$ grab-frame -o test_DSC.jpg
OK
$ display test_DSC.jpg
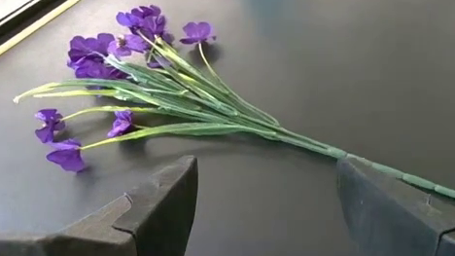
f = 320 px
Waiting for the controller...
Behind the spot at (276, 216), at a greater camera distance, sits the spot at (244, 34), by 11.0 centimetres.
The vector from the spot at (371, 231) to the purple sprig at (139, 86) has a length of 24.7 centimetres.
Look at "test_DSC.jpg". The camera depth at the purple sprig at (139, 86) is 28.9 centimetres.
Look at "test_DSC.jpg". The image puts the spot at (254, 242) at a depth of 21.3 centimetres.
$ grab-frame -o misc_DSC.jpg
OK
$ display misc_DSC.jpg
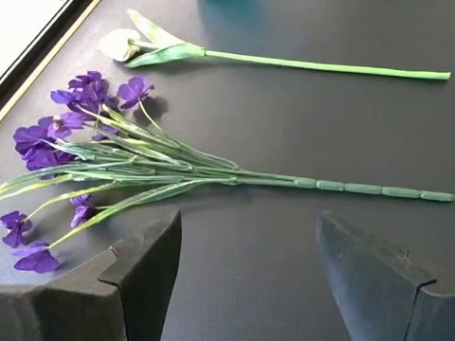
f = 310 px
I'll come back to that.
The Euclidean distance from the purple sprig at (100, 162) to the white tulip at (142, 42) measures 14.3 centimetres.
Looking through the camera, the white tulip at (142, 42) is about 32.1 centimetres away.
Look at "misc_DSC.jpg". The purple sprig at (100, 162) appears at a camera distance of 25.8 centimetres.
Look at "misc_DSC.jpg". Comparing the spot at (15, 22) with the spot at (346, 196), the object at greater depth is the spot at (15, 22).
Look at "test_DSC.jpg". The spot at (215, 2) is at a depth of 37.0 centimetres.
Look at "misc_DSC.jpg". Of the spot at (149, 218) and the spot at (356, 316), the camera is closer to the spot at (356, 316).
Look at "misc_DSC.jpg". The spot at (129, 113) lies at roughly 29.7 centimetres from the camera.
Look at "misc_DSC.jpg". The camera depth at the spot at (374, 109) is 21.3 centimetres.
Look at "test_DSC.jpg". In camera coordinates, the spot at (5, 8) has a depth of 225.6 centimetres.
